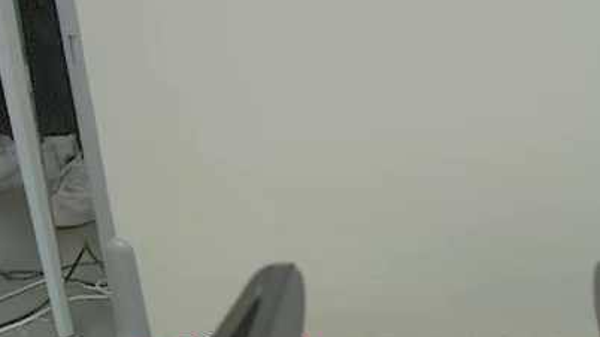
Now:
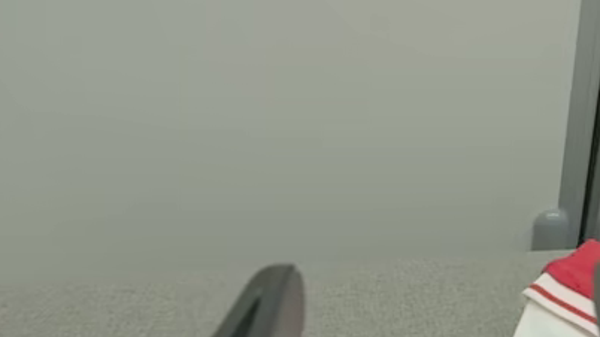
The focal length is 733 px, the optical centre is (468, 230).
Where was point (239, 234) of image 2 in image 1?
[593, 299]
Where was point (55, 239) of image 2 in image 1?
[441, 281]
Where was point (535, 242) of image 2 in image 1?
out of view
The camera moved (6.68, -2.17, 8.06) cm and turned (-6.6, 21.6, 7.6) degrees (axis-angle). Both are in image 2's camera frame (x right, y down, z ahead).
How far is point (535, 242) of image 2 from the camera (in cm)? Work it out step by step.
Same point in image 1: out of view, so can't triangulate
Estimated depth ~ 83.5 cm
